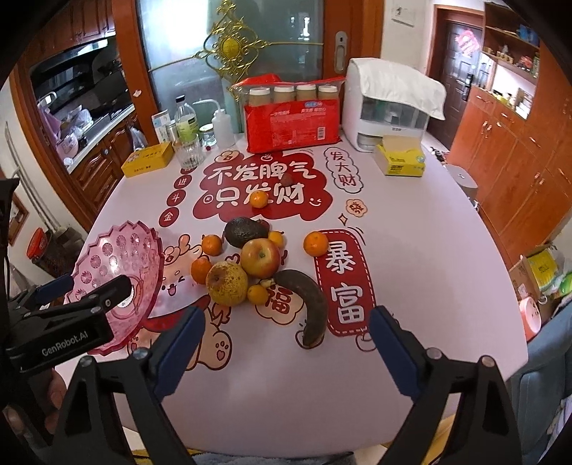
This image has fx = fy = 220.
### Should the camera swing left or right to bring the pink plastic fruit bowl at <132, 249> toward the centre of the view?
Left

### If this photo were placed immediately to the right of another photo, would the pink plastic fruit bowl at <132, 249> be closer to the join than to this photo's outer edge?
Yes

